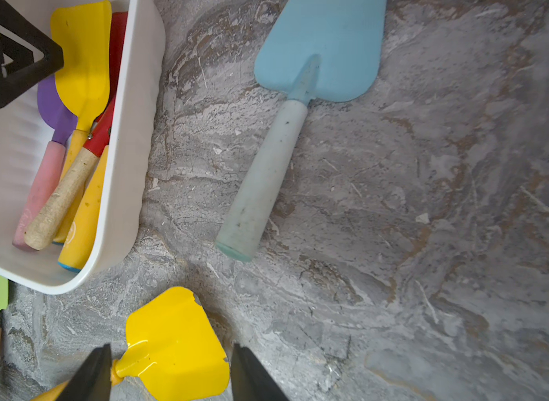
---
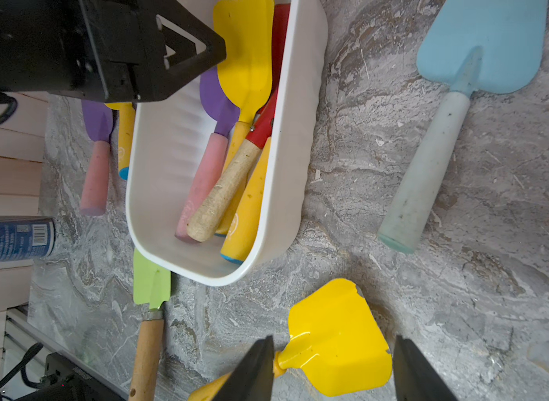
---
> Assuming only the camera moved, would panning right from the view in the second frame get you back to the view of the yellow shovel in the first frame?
yes
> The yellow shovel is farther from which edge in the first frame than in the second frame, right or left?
right
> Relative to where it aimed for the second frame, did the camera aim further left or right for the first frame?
right
